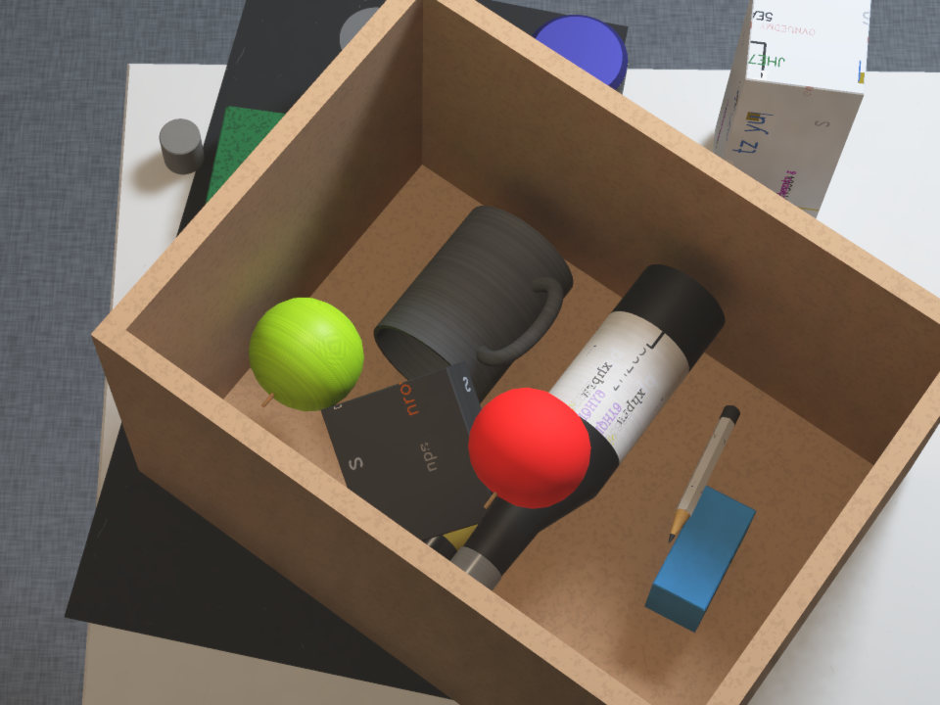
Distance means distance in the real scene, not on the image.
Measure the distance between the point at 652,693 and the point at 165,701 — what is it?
301mm

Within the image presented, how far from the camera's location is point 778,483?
4.483ft

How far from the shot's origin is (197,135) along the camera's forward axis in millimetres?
1425

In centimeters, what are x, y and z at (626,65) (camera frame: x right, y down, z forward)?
(10.0, -18.4, 135.1)

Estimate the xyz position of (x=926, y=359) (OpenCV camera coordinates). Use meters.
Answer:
(0.263, 0.004, 1.217)

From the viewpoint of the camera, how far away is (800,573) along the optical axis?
111.6 centimetres

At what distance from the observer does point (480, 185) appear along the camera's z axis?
1417 millimetres

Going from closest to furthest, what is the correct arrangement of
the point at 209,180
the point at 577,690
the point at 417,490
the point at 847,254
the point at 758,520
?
the point at 577,690 < the point at 847,254 < the point at 417,490 < the point at 758,520 < the point at 209,180

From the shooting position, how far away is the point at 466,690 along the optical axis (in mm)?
1266

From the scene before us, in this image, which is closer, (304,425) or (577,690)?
(577,690)

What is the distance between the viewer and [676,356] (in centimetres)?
126.5

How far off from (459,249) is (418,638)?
257mm

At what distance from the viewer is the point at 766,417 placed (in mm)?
1384

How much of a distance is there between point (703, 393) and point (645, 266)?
0.321ft

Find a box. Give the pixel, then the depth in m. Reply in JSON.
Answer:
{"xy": [413, 451], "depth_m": 1.270}

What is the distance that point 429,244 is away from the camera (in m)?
1.43

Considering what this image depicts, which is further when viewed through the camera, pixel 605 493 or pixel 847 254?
pixel 605 493

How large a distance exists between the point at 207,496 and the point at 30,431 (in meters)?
0.94
